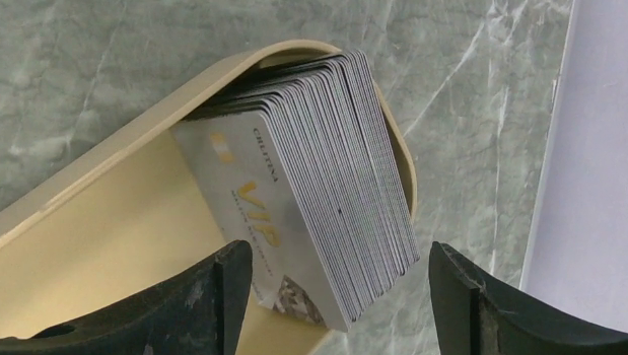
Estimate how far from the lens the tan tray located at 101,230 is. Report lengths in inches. 6.3 inches from the camera.
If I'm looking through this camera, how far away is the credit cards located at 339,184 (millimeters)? About 148 millimeters.
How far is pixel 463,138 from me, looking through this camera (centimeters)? Depth: 26.0 centimeters.
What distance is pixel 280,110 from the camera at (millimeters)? About 133 millimeters.
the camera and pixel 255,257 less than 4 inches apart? nope
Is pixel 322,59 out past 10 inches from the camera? nope
